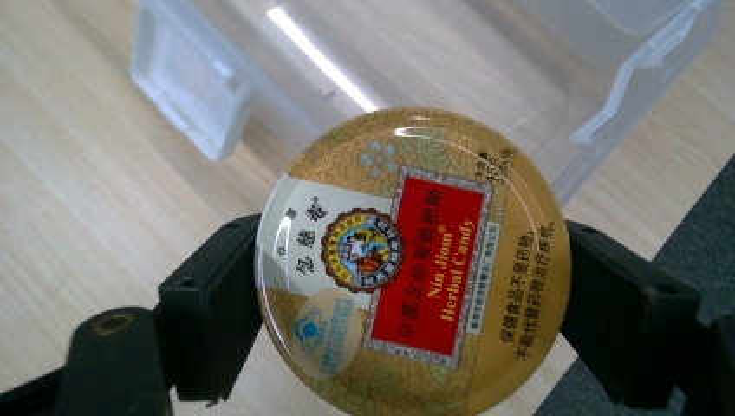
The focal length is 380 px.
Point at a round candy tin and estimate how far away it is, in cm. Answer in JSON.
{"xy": [415, 266], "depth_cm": 8.0}
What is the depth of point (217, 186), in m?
0.240
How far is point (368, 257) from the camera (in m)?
0.080
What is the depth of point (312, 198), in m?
0.081
